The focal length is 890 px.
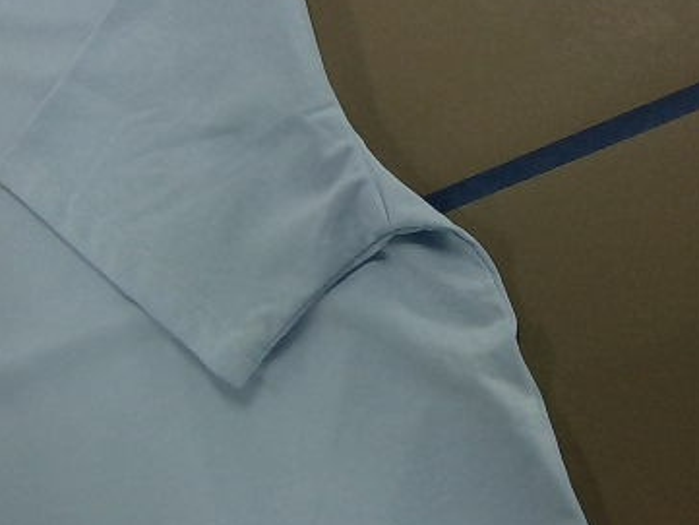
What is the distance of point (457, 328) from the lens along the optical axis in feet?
1.153

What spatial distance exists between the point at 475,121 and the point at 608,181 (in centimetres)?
6.0

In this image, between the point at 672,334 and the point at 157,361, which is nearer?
the point at 672,334

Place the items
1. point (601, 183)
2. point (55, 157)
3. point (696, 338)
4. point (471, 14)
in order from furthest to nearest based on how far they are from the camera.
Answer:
point (55, 157)
point (471, 14)
point (601, 183)
point (696, 338)

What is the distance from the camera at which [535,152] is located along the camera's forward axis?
35.7cm

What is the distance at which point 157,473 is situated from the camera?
1.268 ft

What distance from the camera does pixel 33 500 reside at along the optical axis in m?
0.404

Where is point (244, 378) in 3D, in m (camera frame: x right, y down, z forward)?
(-0.044, 0.048, 0.377)

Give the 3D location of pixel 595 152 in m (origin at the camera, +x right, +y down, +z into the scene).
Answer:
(0.096, -0.043, 0.349)

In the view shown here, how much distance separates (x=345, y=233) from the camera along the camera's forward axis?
0.371 meters

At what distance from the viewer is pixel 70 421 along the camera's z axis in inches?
15.96

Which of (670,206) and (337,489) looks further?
(337,489)

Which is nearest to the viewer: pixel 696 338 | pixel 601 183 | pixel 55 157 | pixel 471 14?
pixel 696 338

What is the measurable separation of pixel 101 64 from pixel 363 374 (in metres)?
0.204

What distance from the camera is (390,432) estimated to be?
35.7 cm

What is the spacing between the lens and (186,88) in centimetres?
41.4

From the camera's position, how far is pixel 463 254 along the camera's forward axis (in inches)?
13.93

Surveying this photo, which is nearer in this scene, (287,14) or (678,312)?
(678,312)

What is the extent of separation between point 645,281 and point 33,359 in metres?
0.272

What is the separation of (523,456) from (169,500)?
0.489 feet

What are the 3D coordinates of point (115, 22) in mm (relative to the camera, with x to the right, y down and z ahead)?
(-117, -119, 436)

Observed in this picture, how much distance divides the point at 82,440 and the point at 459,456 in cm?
16.9

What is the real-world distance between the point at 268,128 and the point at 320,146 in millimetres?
29
